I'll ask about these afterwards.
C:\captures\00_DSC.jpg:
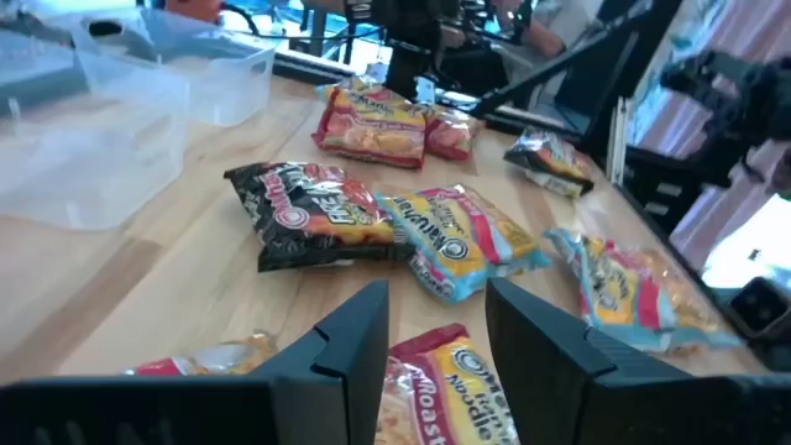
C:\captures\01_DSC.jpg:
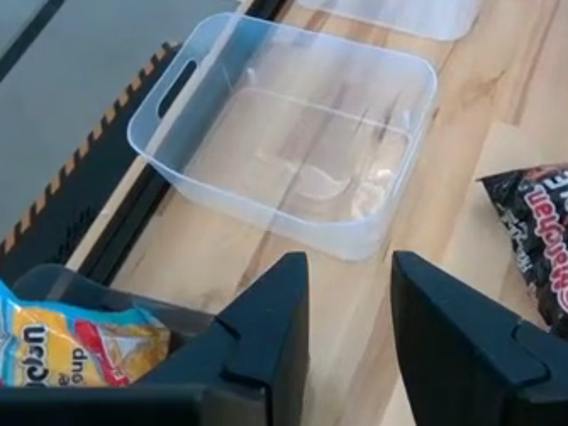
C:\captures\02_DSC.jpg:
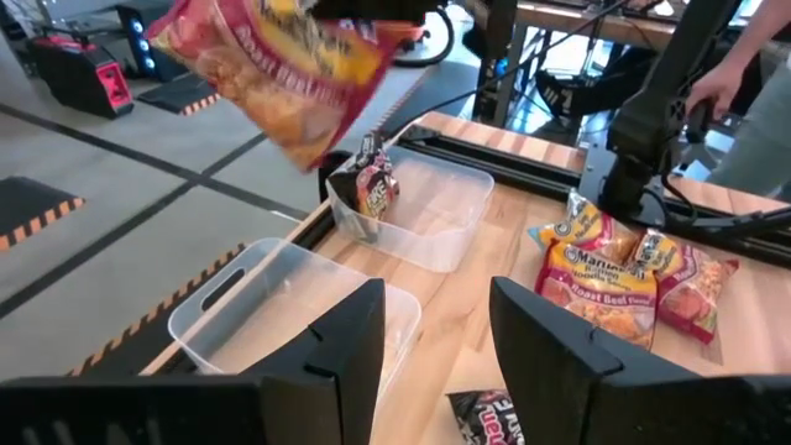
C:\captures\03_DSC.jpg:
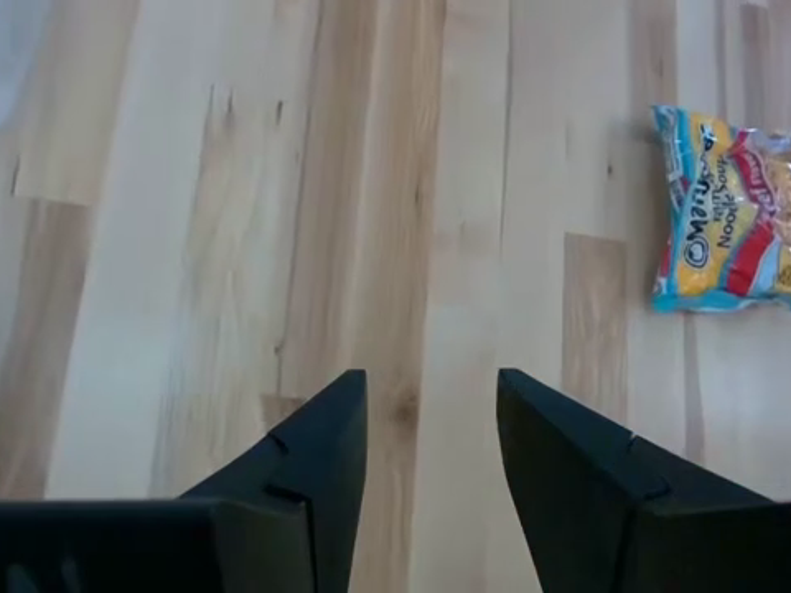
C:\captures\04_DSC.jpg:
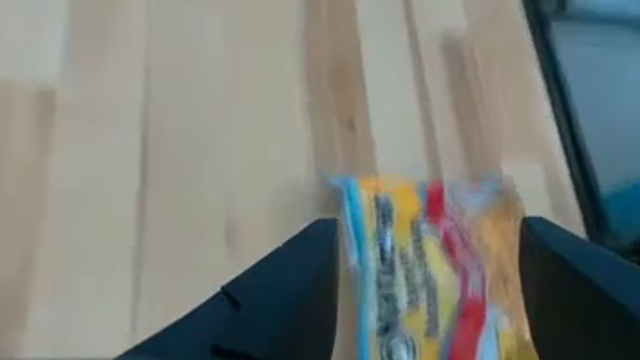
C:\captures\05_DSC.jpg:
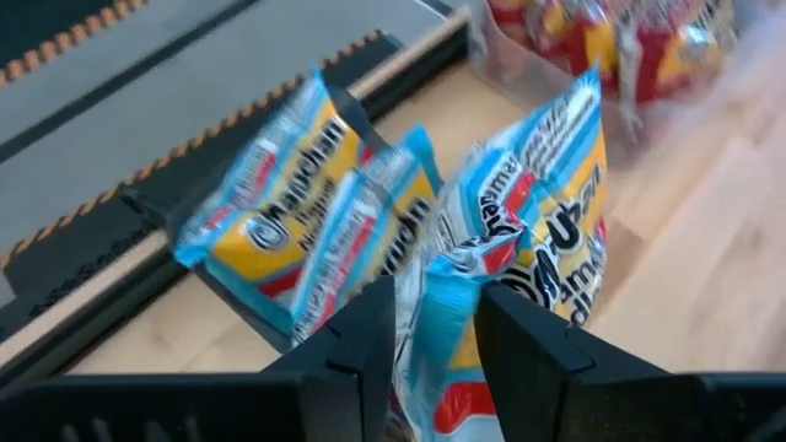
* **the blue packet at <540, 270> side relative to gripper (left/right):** right
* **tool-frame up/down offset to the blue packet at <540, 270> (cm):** 0.5 up
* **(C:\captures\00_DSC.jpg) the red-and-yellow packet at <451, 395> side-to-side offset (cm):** 1.7 to the right
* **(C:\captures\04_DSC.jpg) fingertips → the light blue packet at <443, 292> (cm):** 19.9
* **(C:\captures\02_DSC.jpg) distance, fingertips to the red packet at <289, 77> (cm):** 18.9
